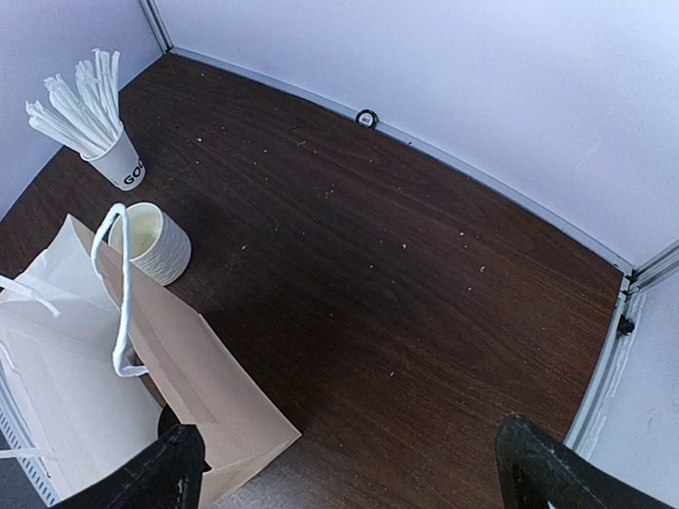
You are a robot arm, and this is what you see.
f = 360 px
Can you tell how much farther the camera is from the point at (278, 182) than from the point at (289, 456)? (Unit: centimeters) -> 16.6cm.
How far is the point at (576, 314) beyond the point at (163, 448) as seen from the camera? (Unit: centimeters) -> 35.8cm.
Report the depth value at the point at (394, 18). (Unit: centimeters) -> 42.1cm.
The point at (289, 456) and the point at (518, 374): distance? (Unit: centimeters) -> 30.2cm.
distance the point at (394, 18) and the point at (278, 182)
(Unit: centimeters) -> 30.0cm.
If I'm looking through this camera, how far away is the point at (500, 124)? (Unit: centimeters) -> 46.0cm.
